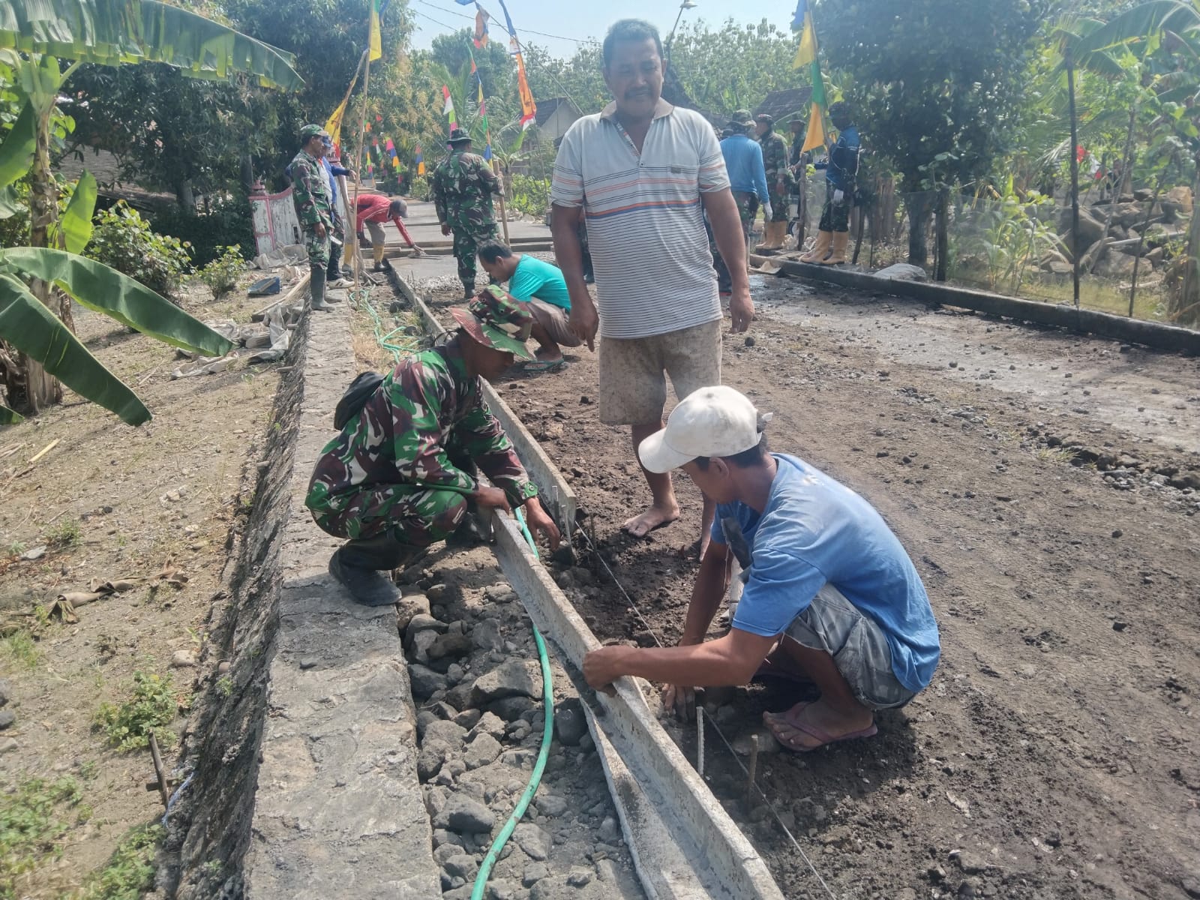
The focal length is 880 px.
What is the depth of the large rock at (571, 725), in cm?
285.0
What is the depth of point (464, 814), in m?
2.44
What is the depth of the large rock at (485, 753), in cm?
277.3
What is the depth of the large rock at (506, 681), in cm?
303.7
